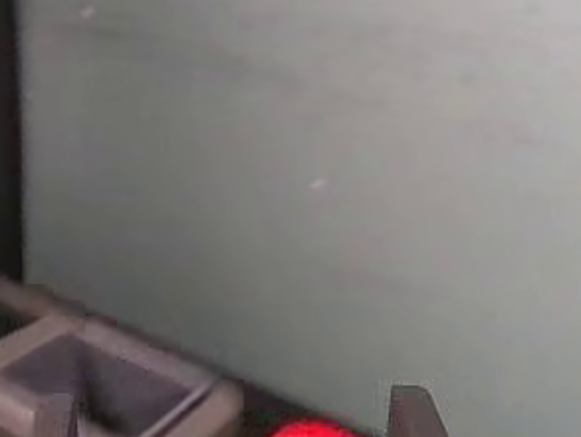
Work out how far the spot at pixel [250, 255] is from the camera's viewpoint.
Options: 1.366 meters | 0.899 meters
0.899 meters
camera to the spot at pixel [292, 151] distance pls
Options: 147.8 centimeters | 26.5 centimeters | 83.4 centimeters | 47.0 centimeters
83.4 centimeters
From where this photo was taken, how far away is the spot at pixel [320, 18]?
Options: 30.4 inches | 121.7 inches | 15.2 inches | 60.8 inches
30.4 inches
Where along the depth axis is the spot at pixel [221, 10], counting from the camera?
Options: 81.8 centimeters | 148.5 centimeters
81.8 centimeters
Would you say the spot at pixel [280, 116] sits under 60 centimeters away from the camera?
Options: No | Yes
No
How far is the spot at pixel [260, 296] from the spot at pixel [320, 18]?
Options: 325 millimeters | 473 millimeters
325 millimeters
